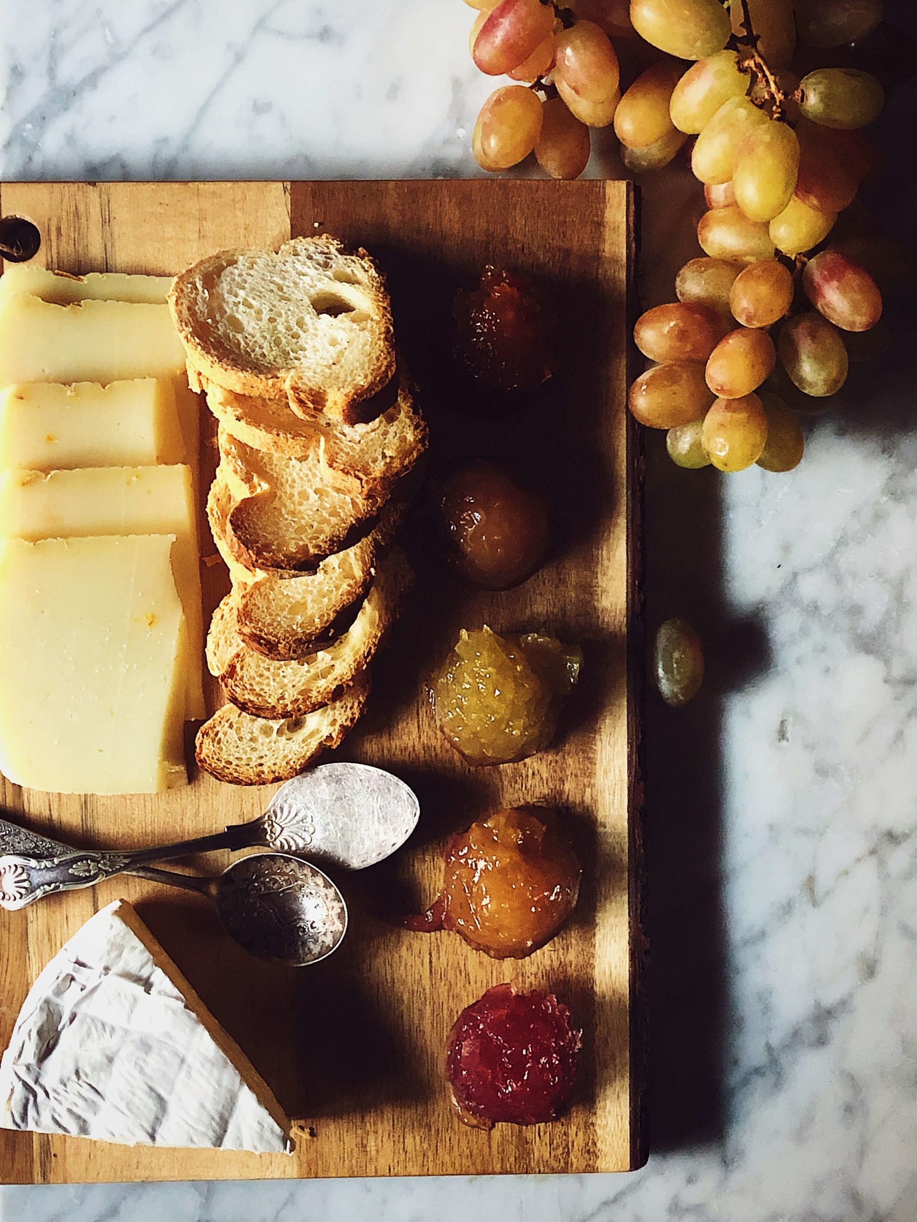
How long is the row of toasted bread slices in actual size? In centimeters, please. Around 14.5 cm.
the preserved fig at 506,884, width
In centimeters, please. Around 3.8 cm.
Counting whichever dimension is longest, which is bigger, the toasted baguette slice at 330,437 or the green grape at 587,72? The toasted baguette slice.
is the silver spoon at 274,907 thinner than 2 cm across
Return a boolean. False
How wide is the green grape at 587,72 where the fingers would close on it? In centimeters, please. Around 1.8 cm.
